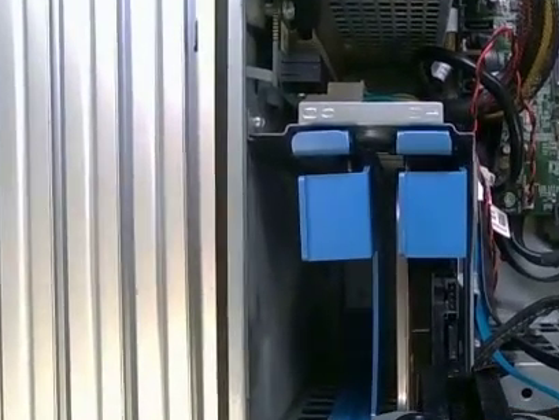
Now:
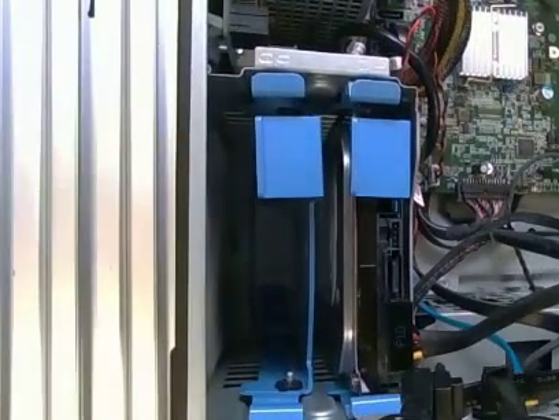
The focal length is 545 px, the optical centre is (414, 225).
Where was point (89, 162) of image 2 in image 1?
[193, 191]
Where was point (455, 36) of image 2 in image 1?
[542, 50]
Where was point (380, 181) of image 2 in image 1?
[431, 241]
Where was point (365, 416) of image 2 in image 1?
out of view
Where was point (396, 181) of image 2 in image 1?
[450, 239]
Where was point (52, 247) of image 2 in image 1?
[164, 271]
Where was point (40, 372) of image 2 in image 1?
[156, 385]
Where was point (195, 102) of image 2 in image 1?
[232, 170]
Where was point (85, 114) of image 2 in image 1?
[189, 145]
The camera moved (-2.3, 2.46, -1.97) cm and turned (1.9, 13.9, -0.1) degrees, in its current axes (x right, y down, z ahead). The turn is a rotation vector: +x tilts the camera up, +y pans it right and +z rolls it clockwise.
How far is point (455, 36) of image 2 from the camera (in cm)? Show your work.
Match in image 1: (542, 50)
Lens distortion: small
Corrected for the turn = (542, 50) rotated by (-1.9, -13.9, 0.1) degrees = (407, 74)
Shift in x = 407 - 455 = -48 px
Pixels from centre = 407 - 414 = -7 px
Depth = (focal length × move right - pixels from centre × move ahead) / shift = (545 × (-2.3) - (-7) × (-1.97)) / (-48) = (-1253.5 - 13.79) / (-48) = -1267.29 / (-48) = 26.4 cm
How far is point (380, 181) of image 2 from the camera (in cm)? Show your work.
Match in image 1: (431, 241)
Lens distortion: small
Corrected for the turn = (431, 241) rotated by (-1.9, -13.9, 0.1) degrees = (297, 260)
Shift in x = 297 - 380 = -83 px
Pixels from centre = 297 - 414 = -117 px
Depth = (focal length × move right - pixels from centre × move ahead) / shift = (545 × (-2.3) - (-117) × (-1.97)) / (-83) = (-1253.5 - 230.49) / (-83) = -1483.99 / (-83) = 17.9 cm
